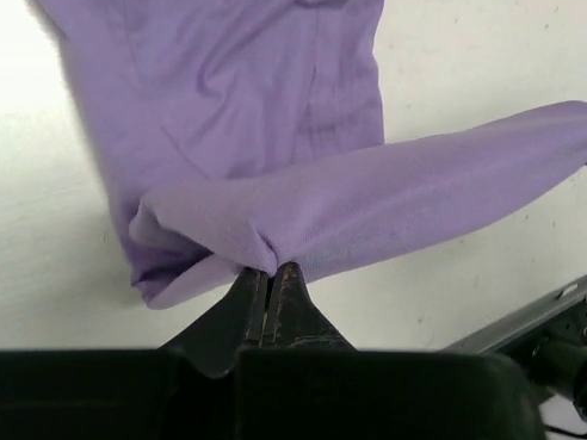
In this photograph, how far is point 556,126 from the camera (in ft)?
0.670

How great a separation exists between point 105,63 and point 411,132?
0.251 meters

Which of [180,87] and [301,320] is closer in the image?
[301,320]

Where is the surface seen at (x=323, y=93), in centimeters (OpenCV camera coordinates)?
(2.3, -9.7, 36.0)

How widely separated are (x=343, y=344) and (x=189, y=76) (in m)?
0.267

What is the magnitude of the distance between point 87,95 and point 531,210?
452 millimetres

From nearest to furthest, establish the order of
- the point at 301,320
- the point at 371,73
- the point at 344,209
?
the point at 301,320 < the point at 344,209 < the point at 371,73

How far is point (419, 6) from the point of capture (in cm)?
39.0

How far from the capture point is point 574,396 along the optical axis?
49.4 cm

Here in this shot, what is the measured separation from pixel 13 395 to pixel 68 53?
288 mm

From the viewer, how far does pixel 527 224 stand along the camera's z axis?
0.510m

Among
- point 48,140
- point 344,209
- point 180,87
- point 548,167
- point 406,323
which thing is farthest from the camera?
point 406,323

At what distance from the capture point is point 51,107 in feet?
0.899

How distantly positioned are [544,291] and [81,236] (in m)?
0.504

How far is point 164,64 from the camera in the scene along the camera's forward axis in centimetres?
30.0

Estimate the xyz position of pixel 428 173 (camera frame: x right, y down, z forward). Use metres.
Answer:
(0.048, -0.016, 0.166)

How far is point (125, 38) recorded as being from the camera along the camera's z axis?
0.287 m

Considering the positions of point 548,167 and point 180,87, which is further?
point 180,87

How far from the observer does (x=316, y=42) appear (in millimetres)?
349

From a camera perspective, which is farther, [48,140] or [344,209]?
[48,140]

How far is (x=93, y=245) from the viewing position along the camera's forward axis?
29.9 cm

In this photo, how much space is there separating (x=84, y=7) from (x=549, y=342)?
0.561 m

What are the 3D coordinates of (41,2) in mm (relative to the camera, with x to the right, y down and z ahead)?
(-143, -123, 262)
